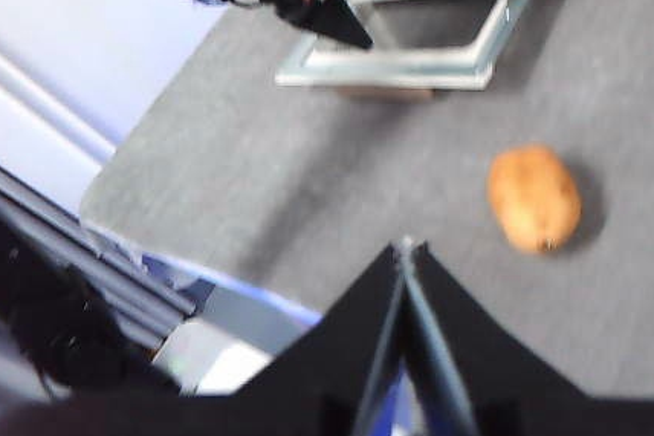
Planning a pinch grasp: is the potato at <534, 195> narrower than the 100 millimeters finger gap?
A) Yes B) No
A)
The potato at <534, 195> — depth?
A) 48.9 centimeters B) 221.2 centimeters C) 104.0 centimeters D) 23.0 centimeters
A)
